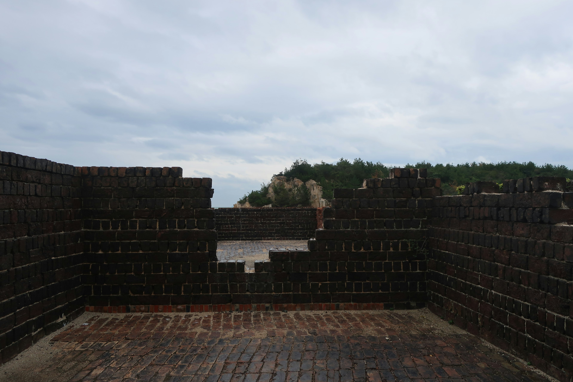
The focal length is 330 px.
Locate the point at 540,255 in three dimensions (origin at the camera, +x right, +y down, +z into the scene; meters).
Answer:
(3.07, 0.78, 4.01)

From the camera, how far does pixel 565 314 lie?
3666 millimetres

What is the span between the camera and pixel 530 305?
412cm

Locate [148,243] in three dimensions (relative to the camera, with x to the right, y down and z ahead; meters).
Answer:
(-2.60, 0.99, 6.25)

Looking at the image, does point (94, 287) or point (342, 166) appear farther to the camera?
point (342, 166)

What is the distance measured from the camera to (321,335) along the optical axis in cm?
515

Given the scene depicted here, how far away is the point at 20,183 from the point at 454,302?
7008mm

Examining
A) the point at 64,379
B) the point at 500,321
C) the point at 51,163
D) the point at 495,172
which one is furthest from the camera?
the point at 495,172

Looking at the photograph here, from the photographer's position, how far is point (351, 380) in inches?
150

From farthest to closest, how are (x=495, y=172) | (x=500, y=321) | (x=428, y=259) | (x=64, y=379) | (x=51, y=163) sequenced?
(x=495, y=172), (x=428, y=259), (x=51, y=163), (x=500, y=321), (x=64, y=379)

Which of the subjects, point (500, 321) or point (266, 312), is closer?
point (500, 321)

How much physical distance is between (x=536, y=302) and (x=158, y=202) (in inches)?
237

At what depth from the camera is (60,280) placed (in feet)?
18.1

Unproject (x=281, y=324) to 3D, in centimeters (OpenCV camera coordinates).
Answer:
(-8, 228, 562)

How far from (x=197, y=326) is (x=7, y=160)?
3690 millimetres

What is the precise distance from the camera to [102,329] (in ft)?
17.8

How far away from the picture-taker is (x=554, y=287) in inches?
150

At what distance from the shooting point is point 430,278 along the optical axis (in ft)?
21.2

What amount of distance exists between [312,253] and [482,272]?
2.87 metres

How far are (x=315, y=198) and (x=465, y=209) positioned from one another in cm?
2655

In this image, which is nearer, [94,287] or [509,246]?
[509,246]

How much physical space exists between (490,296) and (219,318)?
437 cm

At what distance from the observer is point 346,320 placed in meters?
5.87
